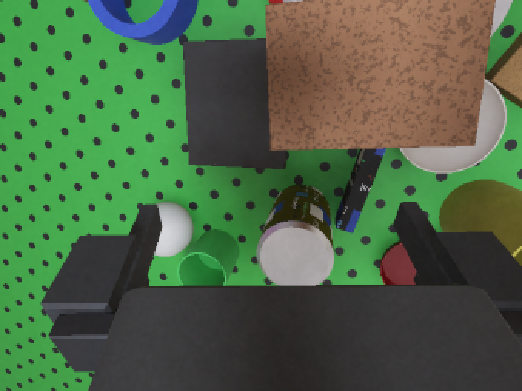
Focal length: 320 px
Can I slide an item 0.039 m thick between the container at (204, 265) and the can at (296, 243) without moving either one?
yes
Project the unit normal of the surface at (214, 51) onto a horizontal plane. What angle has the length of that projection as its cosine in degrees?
90°
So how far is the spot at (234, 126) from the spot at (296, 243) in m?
0.153 m
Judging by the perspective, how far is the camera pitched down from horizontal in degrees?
70°
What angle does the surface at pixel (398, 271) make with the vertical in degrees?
90°
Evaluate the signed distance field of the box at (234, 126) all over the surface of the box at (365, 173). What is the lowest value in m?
0.071 m
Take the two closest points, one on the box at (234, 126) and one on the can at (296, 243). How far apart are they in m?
0.023 m
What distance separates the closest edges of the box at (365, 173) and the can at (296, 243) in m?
0.007 m
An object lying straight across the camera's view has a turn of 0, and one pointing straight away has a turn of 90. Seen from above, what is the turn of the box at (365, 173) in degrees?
75°
